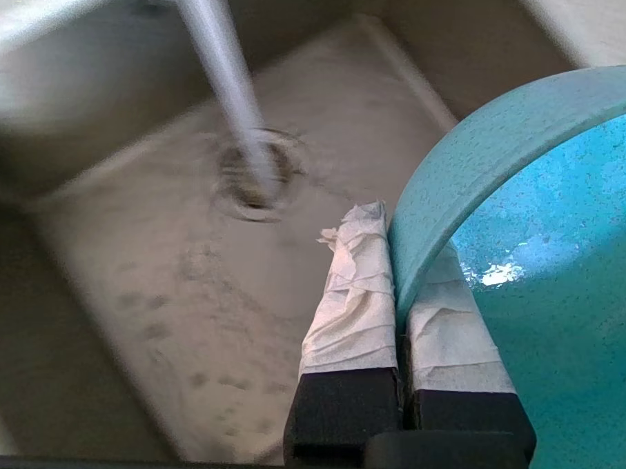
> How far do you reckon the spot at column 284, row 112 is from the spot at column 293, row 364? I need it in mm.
304
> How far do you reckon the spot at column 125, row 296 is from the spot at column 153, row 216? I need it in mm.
96
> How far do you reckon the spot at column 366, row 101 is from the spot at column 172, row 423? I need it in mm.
436
